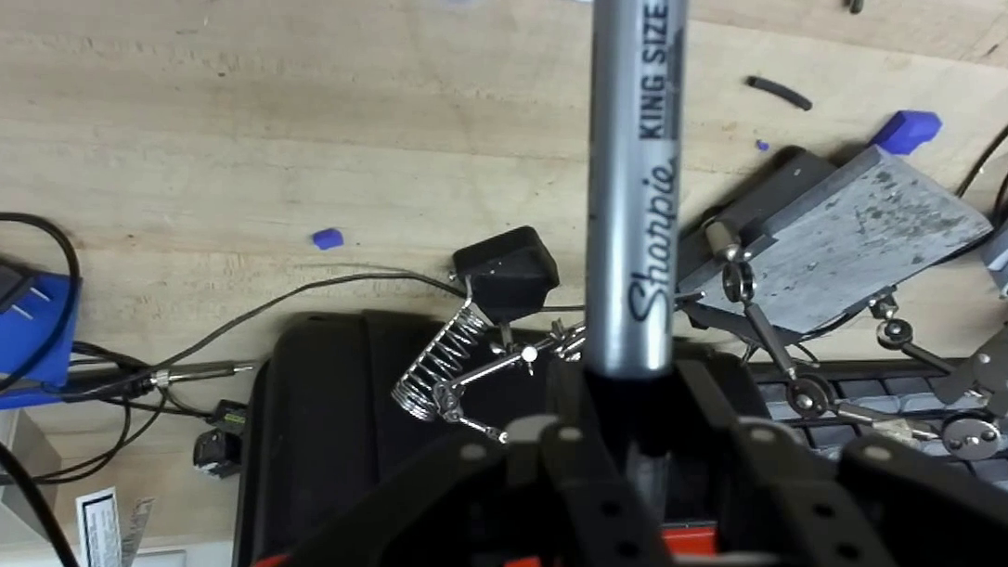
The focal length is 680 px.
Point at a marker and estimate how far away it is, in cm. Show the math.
Location: (636, 186)
Endpoints: (588, 188), (678, 191)
Size in the image = sqrt((678 - 588)**2 + (191 - 188)**2) = 90 px
True size ~ 2.0 cm
Depth = focal length * true size / size in the image = 680 * 2.0 / 90 = 15.1 cm
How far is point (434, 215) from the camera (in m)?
0.396
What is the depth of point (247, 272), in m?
0.414
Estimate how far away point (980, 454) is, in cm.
34.3
